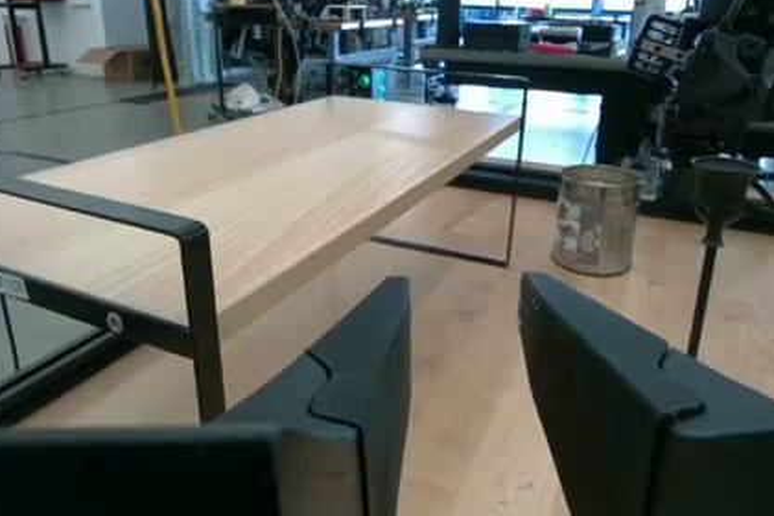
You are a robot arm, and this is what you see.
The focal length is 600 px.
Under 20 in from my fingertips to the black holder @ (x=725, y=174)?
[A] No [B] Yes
B
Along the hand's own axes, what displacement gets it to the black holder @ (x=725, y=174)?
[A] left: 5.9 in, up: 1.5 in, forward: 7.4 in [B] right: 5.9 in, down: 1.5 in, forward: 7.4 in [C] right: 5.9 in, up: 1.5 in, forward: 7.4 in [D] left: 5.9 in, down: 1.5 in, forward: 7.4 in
B
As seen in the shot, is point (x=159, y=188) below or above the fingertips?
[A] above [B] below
A
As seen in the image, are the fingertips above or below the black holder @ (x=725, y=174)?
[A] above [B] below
B
